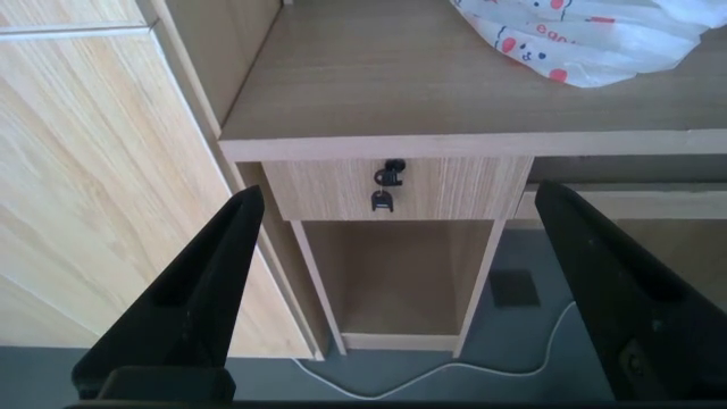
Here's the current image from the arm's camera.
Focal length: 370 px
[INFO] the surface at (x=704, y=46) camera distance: 42cm.
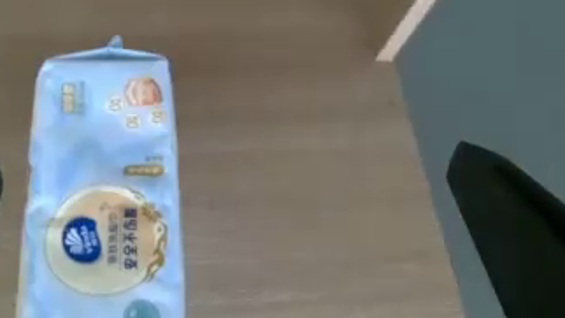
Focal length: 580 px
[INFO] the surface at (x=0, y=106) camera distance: 41cm.
